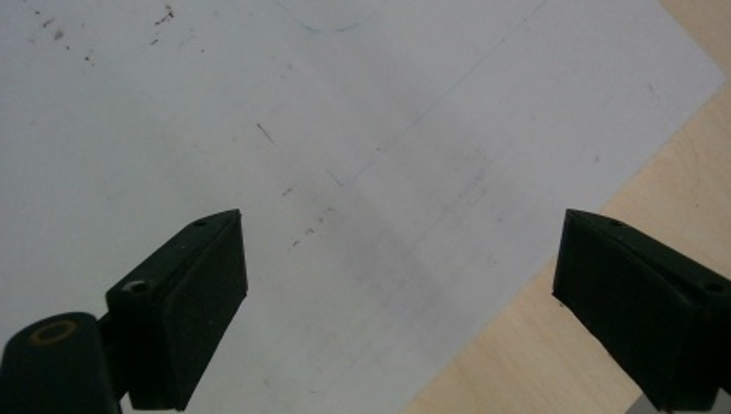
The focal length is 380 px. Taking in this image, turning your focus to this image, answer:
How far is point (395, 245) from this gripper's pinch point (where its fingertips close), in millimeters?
118

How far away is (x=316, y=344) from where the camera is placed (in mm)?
220

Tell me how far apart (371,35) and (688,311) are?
227 mm

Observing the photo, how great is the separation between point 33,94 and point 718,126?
448mm

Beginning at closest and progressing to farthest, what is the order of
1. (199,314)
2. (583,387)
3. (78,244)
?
(199,314) → (78,244) → (583,387)

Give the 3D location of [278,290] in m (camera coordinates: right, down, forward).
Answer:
(-0.051, 0.050, 0.222)

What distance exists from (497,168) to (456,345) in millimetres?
113

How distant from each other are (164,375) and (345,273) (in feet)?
0.533

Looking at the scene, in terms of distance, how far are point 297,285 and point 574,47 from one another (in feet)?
0.787

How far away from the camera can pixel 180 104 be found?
9.00 inches

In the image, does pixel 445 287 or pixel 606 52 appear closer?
pixel 445 287

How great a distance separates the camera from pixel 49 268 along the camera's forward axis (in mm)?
214

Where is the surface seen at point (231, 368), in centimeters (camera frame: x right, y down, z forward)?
(-7.7, 9.4, 21.6)

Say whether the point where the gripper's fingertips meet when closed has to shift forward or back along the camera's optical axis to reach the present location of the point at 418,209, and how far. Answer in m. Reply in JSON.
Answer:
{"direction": "forward", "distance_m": 0.120}

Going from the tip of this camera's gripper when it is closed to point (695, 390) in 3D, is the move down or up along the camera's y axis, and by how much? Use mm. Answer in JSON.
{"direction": "down", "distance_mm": 25}

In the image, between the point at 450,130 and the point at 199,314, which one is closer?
the point at 199,314

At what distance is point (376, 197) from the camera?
0.231 m

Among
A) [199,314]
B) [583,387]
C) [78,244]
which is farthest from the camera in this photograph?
[583,387]

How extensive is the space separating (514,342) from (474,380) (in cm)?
3.5

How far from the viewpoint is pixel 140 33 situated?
23.1 cm

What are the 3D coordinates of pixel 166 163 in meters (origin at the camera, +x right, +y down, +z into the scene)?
(-0.119, -0.026, 0.224)

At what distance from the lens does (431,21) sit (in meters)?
0.245

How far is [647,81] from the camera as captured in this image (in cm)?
25.2

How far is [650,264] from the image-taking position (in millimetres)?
69

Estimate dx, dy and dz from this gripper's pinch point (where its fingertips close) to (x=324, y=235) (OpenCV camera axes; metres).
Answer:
(-0.033, 0.011, 0.114)

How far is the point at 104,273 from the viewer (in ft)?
0.709
